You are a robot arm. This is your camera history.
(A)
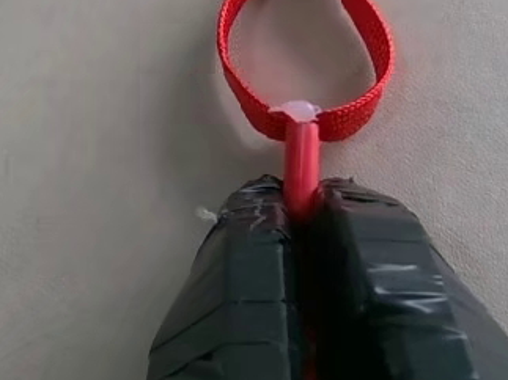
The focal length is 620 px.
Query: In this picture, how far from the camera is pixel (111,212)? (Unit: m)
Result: 0.111 m
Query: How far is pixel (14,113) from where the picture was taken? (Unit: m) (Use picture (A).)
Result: 0.122 m
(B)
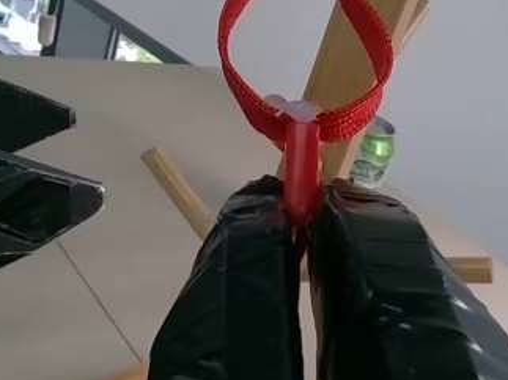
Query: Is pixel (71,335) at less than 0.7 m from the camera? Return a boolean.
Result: true
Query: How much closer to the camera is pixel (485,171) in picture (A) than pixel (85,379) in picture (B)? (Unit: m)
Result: 0.222 m
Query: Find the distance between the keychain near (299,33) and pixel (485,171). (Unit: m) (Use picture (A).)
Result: 0.044 m
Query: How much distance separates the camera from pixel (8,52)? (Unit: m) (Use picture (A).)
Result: 0.128 m
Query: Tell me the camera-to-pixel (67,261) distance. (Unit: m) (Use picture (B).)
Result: 0.410 m
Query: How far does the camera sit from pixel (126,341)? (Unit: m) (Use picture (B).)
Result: 0.364 m
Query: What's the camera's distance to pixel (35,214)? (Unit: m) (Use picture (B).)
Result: 0.112 m
